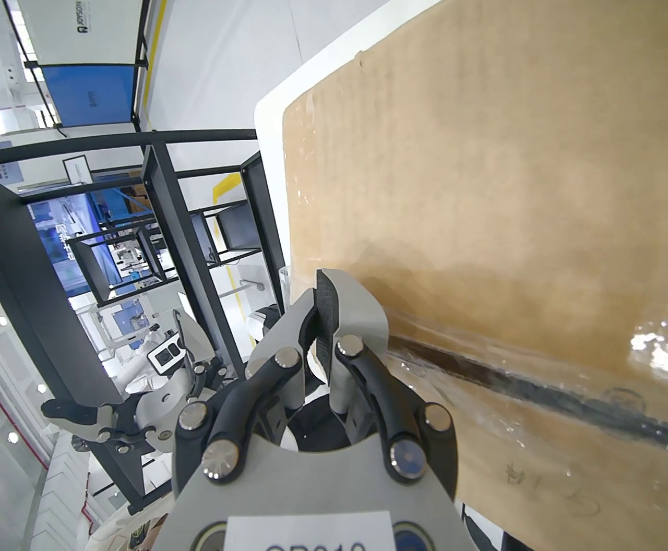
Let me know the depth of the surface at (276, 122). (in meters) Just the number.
0.407
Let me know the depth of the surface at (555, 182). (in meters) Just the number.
0.066
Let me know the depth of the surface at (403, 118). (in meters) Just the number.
0.094
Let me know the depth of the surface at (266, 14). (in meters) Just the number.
1.074
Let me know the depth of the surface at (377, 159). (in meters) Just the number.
0.108
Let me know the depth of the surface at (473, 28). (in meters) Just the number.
0.067
